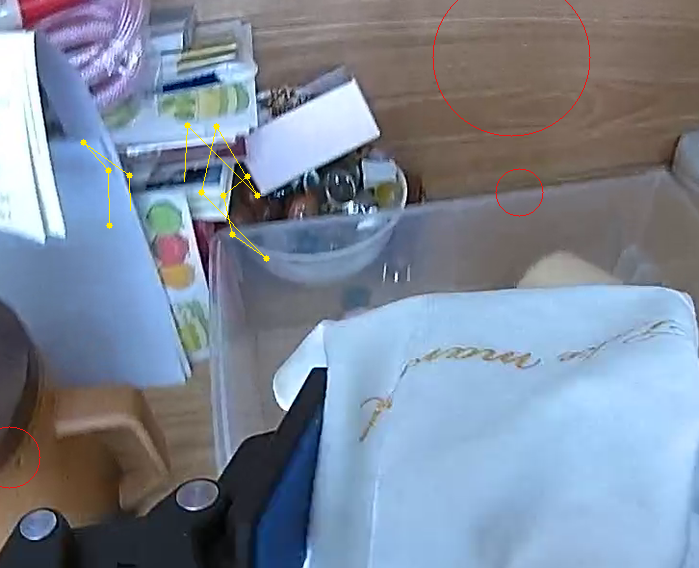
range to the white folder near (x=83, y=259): 10 inches.
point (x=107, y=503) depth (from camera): 9 inches.
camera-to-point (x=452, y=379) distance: 4 inches.
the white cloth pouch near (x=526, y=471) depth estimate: 3 inches.
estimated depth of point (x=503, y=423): 3 inches.
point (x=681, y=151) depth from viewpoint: 16 inches.
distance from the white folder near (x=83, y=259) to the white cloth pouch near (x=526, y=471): 9 inches.
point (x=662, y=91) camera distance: 15 inches.
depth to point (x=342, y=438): 4 inches.
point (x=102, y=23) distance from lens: 9 inches.
